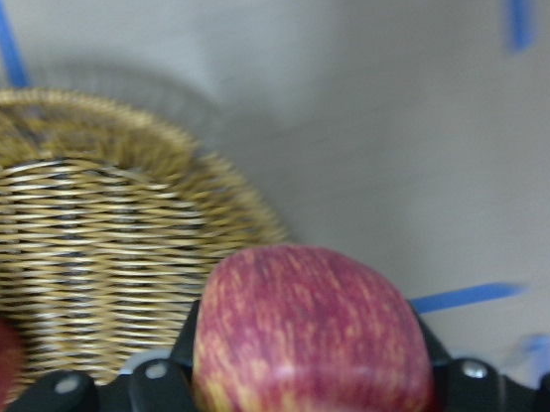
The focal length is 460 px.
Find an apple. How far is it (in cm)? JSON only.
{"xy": [304, 332], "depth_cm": 10.2}
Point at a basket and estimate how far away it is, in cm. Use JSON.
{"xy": [87, 218], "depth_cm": 25.2}
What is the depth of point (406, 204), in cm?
24.9
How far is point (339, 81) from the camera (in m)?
0.234
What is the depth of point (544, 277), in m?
0.257
